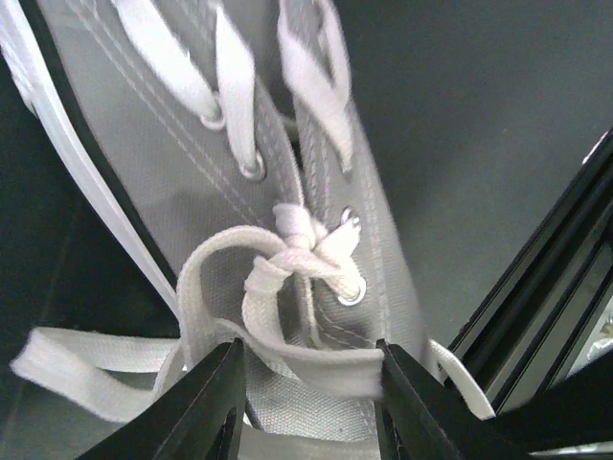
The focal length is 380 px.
the surface at (211, 200)/the surface at (592, 202) farther from lens: surface at (592, 202)
distance camera to the surface at (435, 127) (centimeters): 19
farther item, the surface at (102, 220) vs the surface at (365, 39): surface at (365, 39)
direct distance the surface at (435, 127)–the surface at (592, 202) (centimeters): 17
